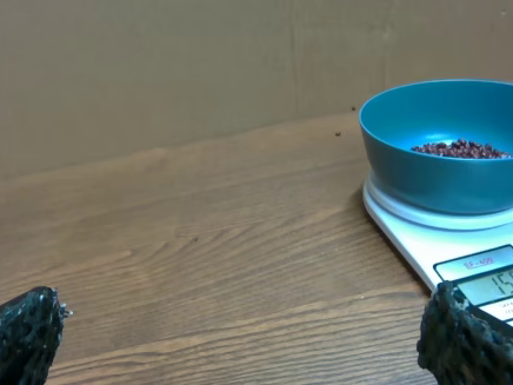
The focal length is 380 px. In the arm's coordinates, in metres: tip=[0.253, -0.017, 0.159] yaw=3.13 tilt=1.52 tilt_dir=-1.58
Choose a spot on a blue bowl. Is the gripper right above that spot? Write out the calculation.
Blue bowl: at (502, 114)
Where the gripper would land: below the picture
Gap right in the picture ~ 0.240 m
Gap up in the picture ~ 0.286 m
Picture right, in the arm's axes = (cos(yaw), sin(yaw)) = (cos(3.13), sin(3.13)) = (-1.000, 0.012)
Picture up, in the arm's axes = (-sin(yaw), cos(yaw)) = (-0.012, -1.000)
Move = gap right * picture right + gap up * picture up = 0.240 * (-1.000, 0.012) + 0.286 * (-0.012, -1.000) = (-0.243, -0.283) m
Target = tip + move = (0.253, -0.017) + (-0.243, -0.283) = (0.010, -0.300) m
Distance to move = sqrt((-0.243)**2 + (-0.283)**2) = 0.373 m
Lined up (within 0.02 m)? 0.373 >= 0.02, so no
